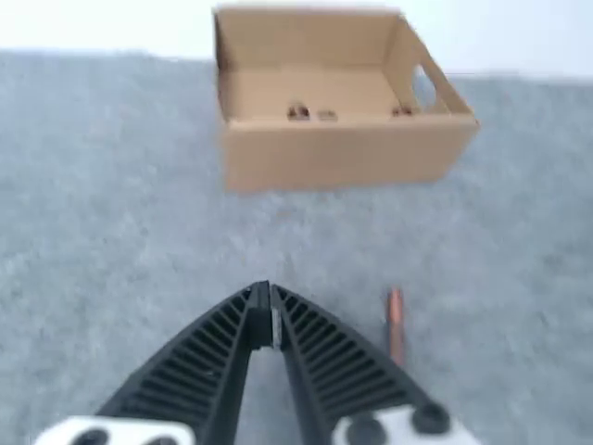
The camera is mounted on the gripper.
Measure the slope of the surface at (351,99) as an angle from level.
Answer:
~1 deg
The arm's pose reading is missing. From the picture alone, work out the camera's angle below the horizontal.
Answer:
~50 deg
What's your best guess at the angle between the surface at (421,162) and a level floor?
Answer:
~87 deg
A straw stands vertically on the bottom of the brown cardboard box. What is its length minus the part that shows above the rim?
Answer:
~6.6 cm
